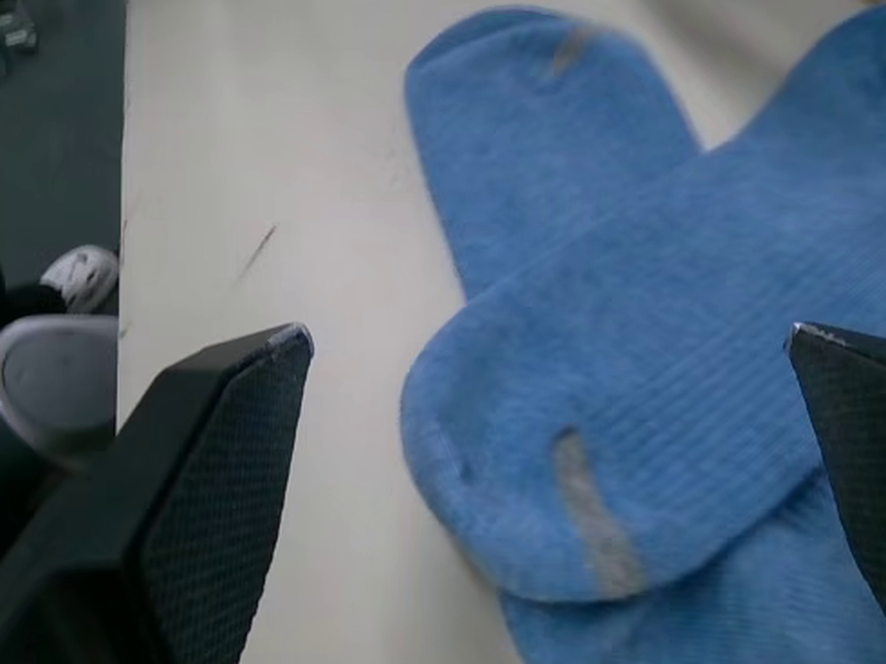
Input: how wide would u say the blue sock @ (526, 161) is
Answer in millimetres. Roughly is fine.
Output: 78 millimetres
